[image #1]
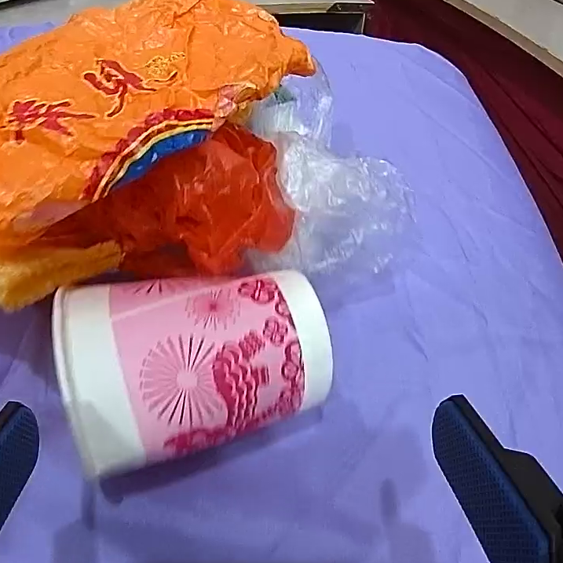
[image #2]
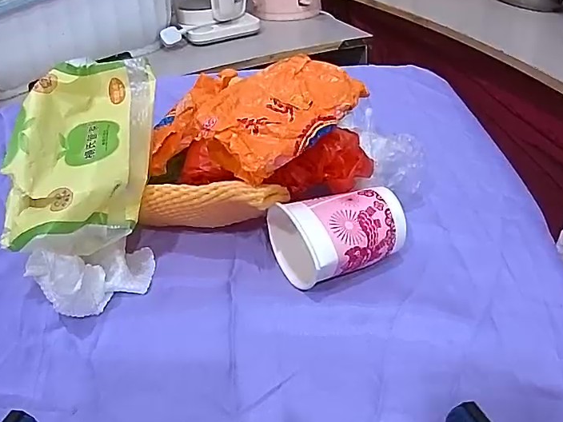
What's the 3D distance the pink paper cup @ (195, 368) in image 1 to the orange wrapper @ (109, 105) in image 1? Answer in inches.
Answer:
About 3.4 inches apart.
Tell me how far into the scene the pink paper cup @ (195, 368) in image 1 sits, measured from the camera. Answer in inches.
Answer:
Its depth is about 5.5 inches.
